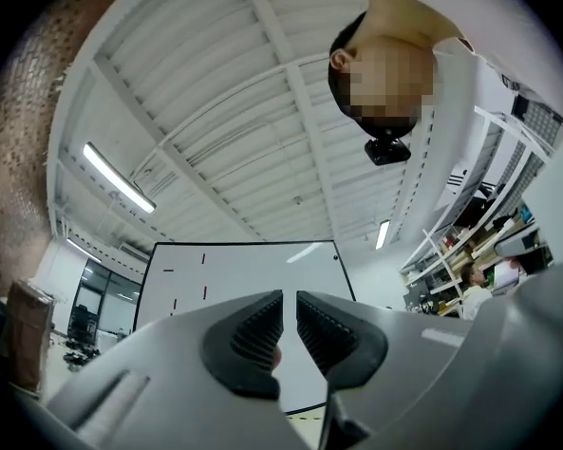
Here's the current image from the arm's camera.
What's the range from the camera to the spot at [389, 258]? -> 3.45 meters.
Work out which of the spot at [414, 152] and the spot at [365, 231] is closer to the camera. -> The spot at [414, 152].
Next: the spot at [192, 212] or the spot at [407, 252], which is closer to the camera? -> The spot at [192, 212].
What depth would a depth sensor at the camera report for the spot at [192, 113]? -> 1.12 meters.
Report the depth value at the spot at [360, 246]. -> 3.96 meters.
